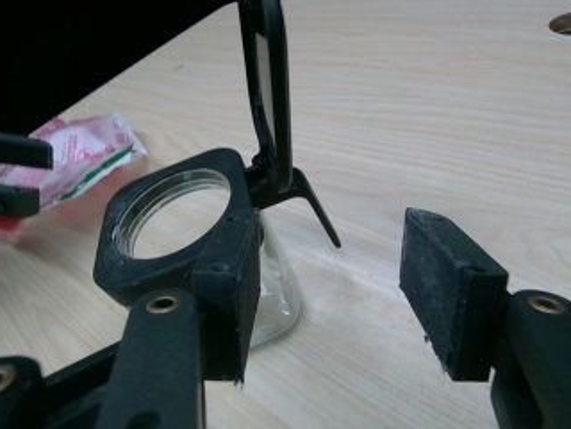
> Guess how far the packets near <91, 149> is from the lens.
36.3 centimetres
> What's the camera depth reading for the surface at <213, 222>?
29.2 centimetres
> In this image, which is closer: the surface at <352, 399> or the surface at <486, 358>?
the surface at <486, 358>
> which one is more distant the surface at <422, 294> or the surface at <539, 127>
the surface at <539, 127>
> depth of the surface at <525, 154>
24.9 centimetres
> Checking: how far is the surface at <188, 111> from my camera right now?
43.4 centimetres
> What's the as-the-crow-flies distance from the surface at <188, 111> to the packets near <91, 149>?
11.4 centimetres
